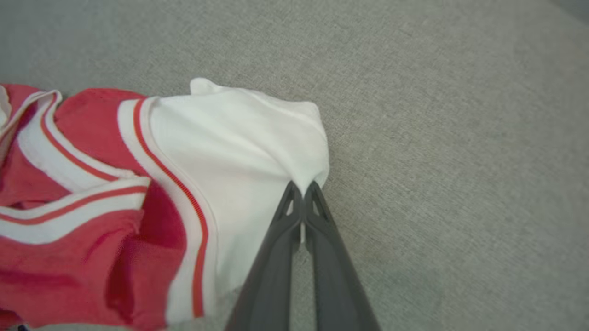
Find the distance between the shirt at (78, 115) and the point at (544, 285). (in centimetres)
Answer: ~31 centimetres
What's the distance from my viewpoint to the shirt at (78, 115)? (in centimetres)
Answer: ~14 centimetres
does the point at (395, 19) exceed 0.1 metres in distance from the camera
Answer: yes
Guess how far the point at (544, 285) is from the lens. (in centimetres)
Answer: ~13 centimetres
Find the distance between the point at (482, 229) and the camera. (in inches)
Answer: ~5 inches
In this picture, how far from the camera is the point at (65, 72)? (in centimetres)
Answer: ~17 centimetres
